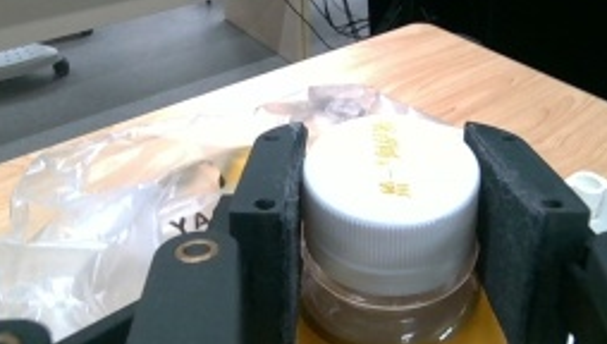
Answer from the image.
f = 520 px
Question: Is the point at x=247, y=249 out past 4 cm from the camera? Answer yes or no.
Answer: Yes.

Question: Check whether the distance from the camera to the point at x=247, y=60 is below 410 cm. Answer yes or no.
Answer: Yes.

Question: What distance is the point at x=486, y=206 from the camera at? Measure in centimetres.
Answer: Approx. 8.3 cm.

Question: Would the point at x=560, y=44 be farther from the viewpoint than the point at x=123, y=60? Answer yes or no.
Answer: No.

Question: Checking: how far is the point at x=486, y=206 from the point at x=560, y=44? Measure in centimetres.
Answer: Approx. 151.5 cm.

Question: Compute the norm of the vector from the point at x=247, y=60 to the point at x=505, y=125. Measure in centimetres.
Answer: Approx. 151.8 cm.

Question: Estimate depth: the point at x=505, y=125. Measure in centimetres.
Answer: Approx. 49.4 cm.

Question: Checking: how far is the point at x=488, y=63 from my camera right now? Measure in centimetres.
Answer: Approx. 59.3 cm.

